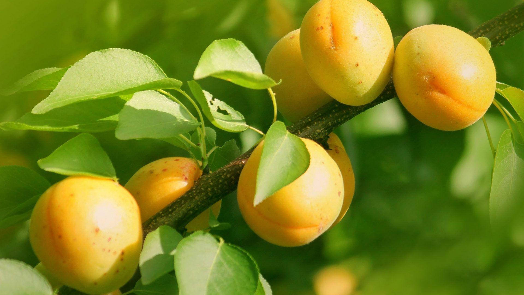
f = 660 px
Q1. does the camera sit more than 20 cm from the leaf stem at 489,137
A1. yes

Q2. Who's farther from the camera here, the small green leaf at 107,79 or the spot at 395,5?
A2. spot at 395,5

Q3. Camera distance of the apricot at 87,233? Report lengths in cm. Just the number.
A3. 24.2

